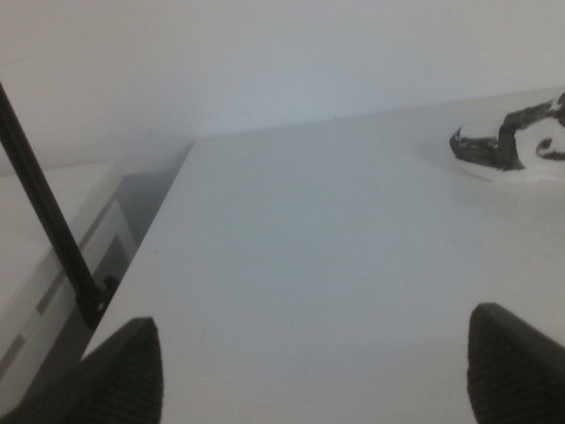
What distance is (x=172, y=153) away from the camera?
680 mm

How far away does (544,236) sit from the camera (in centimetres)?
37.9

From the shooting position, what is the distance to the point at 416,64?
0.593m

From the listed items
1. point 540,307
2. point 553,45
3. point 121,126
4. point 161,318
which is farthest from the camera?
point 121,126

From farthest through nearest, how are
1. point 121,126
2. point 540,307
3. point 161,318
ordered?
point 121,126, point 161,318, point 540,307

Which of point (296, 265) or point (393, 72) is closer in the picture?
point (296, 265)

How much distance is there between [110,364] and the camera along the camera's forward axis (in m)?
0.095

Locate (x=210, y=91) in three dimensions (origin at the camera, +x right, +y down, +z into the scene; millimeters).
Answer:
(-85, -142, 632)

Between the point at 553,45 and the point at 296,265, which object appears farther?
the point at 553,45

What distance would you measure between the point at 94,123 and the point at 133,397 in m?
0.615

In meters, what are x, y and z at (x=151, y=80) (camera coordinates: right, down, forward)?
(-0.153, -0.154, 0.632)

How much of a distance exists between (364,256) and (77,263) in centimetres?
25.3

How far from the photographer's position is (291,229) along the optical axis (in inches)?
17.79

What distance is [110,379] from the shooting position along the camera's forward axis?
0.304 ft

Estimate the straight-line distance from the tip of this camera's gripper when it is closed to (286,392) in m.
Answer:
0.196

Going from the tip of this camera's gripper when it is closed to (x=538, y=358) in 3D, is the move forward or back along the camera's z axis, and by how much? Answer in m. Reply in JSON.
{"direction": "back", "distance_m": 0.030}

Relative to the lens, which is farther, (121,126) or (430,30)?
(121,126)

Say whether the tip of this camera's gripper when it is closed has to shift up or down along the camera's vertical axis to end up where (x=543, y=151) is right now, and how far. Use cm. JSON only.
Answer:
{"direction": "up", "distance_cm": 8.0}

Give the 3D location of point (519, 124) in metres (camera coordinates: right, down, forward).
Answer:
(0.189, -0.070, 0.421)

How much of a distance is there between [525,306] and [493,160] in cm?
16.0

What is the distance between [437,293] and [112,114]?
1.542 feet

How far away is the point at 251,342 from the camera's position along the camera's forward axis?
1.128 feet

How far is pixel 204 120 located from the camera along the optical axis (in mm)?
652

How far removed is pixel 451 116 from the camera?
23.35 inches

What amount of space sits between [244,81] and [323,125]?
10.8 centimetres

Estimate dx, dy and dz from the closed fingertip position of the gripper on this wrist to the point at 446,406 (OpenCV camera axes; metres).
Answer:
(0.076, 0.069, 0.153)

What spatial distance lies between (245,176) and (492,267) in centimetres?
28.5
